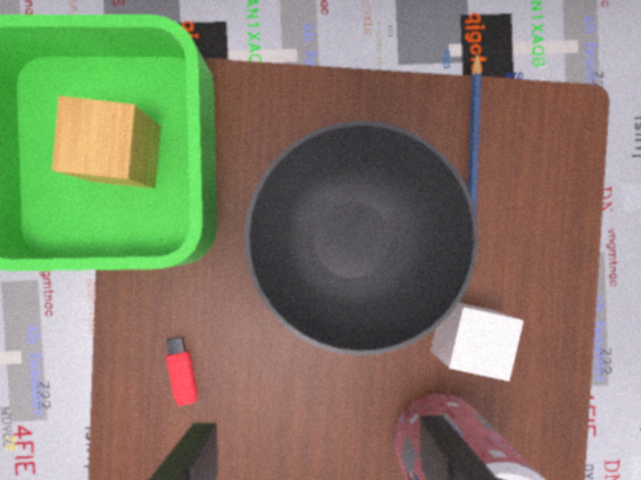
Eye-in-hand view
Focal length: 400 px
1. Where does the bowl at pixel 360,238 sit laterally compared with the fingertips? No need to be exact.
right 4cm
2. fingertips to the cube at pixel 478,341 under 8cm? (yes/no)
no
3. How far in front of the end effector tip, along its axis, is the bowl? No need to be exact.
approximately 18cm
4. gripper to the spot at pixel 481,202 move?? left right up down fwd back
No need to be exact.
right 13cm / up 10cm / forward 18cm
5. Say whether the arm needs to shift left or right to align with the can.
right
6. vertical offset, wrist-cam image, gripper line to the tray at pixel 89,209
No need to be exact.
up 10cm
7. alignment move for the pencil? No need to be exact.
right 12cm / up 16cm
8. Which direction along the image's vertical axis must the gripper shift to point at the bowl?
up
